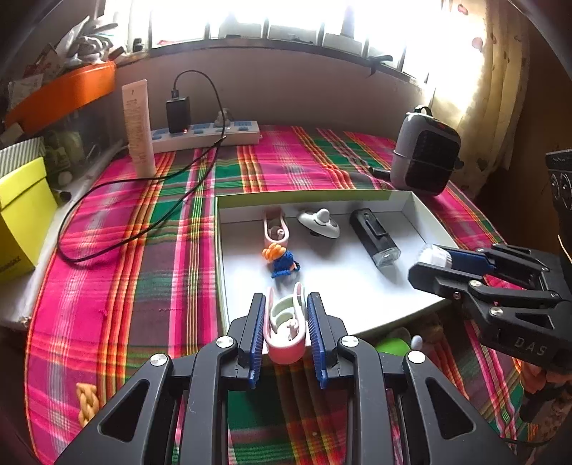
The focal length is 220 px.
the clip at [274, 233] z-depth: 20 centimetres
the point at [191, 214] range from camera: 22 centimetres
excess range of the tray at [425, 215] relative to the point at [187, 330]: 9 centimetres
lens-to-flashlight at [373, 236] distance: 20 centimetres
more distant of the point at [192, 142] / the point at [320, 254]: The point at [192, 142]
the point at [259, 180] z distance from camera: 28 centimetres
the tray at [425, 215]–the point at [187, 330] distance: 28 centimetres
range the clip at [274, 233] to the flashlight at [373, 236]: 10 centimetres
